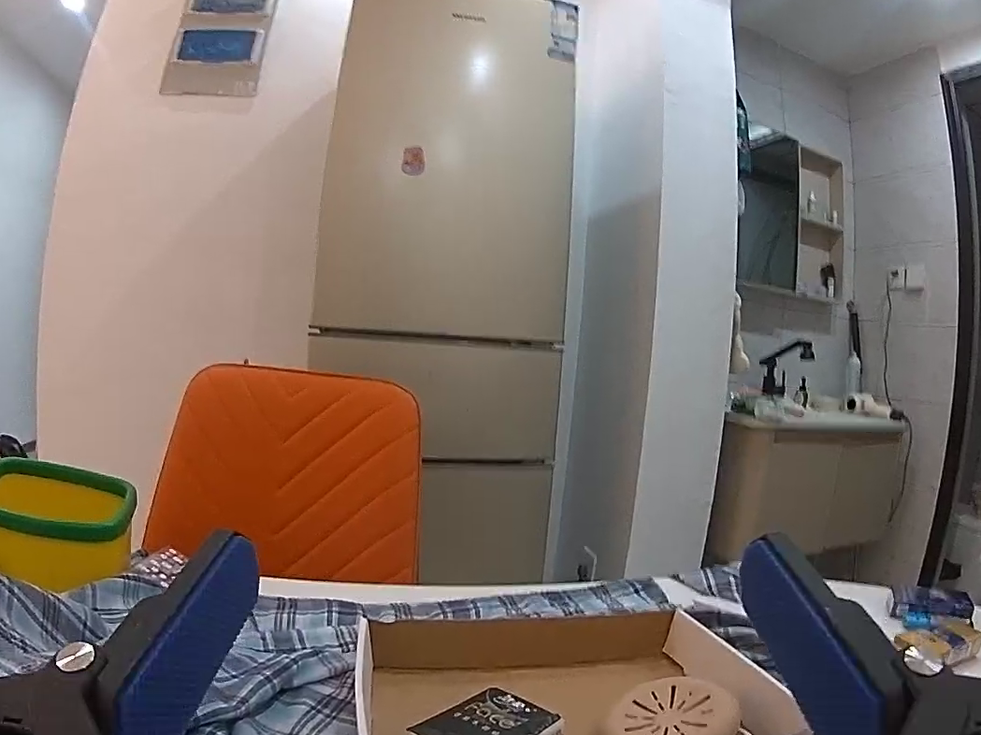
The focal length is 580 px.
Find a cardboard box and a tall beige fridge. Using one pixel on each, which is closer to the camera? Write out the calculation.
Cardboard box: at (572, 666), depth ~ 38.2 cm
Tall beige fridge: at (442, 256), depth ~ 112.5 cm
Comparison: 38.2 < 112.5
Answer: cardboard box
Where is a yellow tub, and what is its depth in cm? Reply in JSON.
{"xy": [53, 526], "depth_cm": 29.9}
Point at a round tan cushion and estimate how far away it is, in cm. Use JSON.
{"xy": [671, 725], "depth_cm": 26.9}
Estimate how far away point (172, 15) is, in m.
1.364
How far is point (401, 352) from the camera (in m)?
1.115
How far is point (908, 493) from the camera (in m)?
1.665
